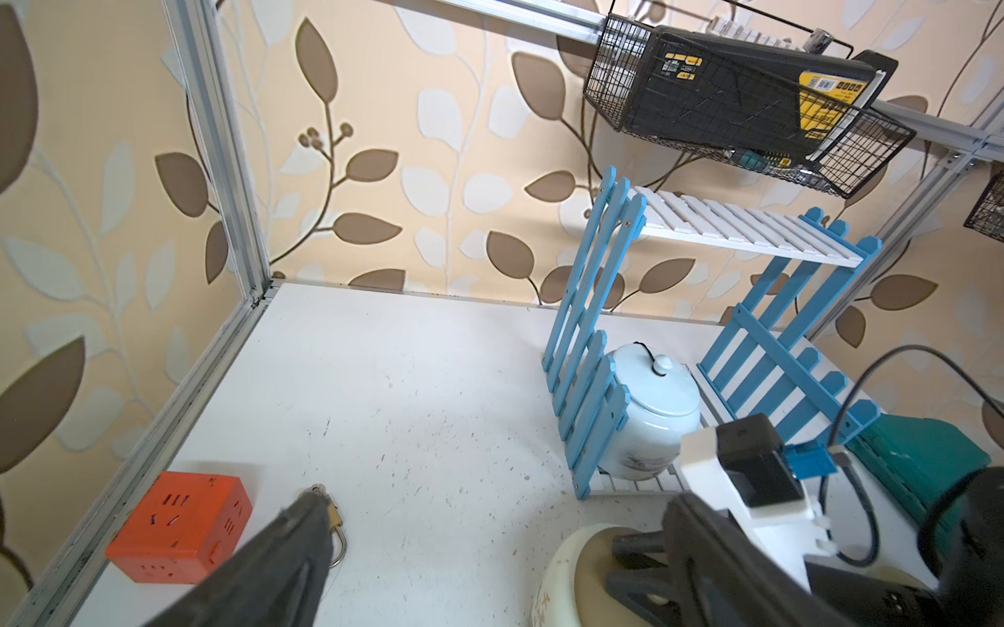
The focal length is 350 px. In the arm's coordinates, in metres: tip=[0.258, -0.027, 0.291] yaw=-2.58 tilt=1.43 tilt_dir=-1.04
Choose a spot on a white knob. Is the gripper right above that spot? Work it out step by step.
White knob: pixel (664, 364)
Where the gripper would land: below the image
Error right in the image: about 0.203 m
Error up in the image: about 0.225 m
Image right, in the arm's axes = (cos(yaw), sin(yaw)) = (cos(-2.58), sin(-2.58)) = (-0.846, -0.533)
Image up, in the arm's axes = (-sin(yaw), cos(yaw)) = (0.533, -0.846)
Move = error right * image right + error up * image up = 0.203 * (-0.846, -0.533) + 0.225 * (0.533, -0.846) = (-0.052, -0.299) m
Goal = tip + move = (0.258, -0.027) + (-0.052, -0.299) = (0.206, -0.326) m
Distance to move = sqrt((-0.052)^2 + (-0.299)^2) = 0.303 m
Lined up (within 0.02 m)? 0.303 >= 0.02, so no
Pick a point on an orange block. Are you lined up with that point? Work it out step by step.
Orange block: pixel (179, 534)
Where the gripper would land: below the image
Error right in the image: about -0.198 m
Error up in the image: about 0.074 m
Image right, in the arm's axes = (cos(yaw), sin(yaw)) = (cos(-2.58), sin(-2.58)) = (-0.846, -0.533)
Image up, in the arm's axes = (-sin(yaw), cos(yaw)) = (0.533, -0.846)
Move = error right * image right + error up * image up = -0.198 * (-0.846, -0.533) + 0.074 * (0.533, -0.846) = (0.207, 0.043) m
Goal = tip + move = (0.258, -0.027) + (0.207, 0.043) = (0.465, 0.016) m
Distance to move = sqrt(0.207^2 + 0.043^2) = 0.211 m
Lined up (within 0.02 m)? 0.211 >= 0.02, so no
